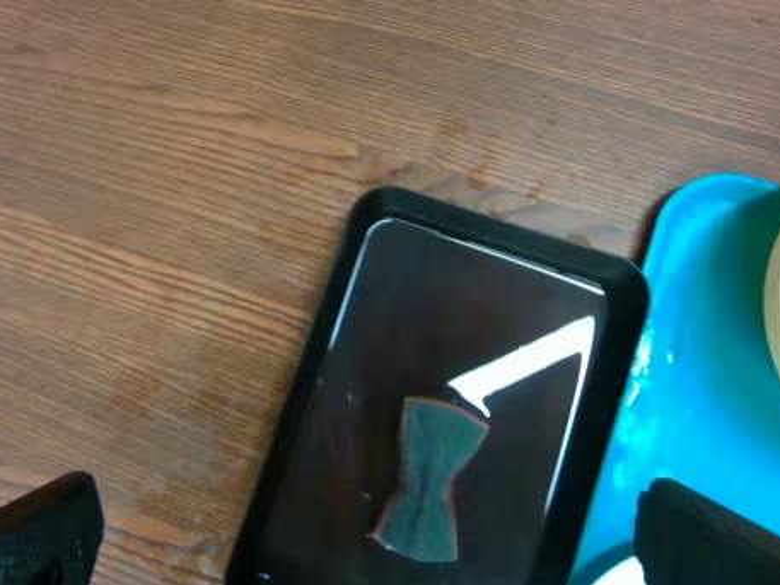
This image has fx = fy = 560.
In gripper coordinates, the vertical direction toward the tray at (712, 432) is down.
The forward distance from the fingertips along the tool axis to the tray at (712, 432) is 211 mm.
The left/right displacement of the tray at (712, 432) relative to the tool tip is 218 mm right.
